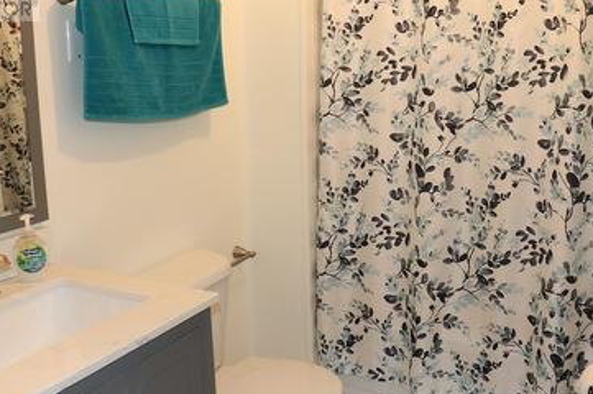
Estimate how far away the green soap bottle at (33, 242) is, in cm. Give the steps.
Opposite edges: (28, 213), (31, 280)
Real size ≈ 16.2 cm
Size in pixels = √((31 - 28)² + (280 - 213)²) = 67 px
Focal length ≈ 660 px
Depth = focal length × real size / size in pixels = 660 × 16.2 / 67 = 159.6 cm
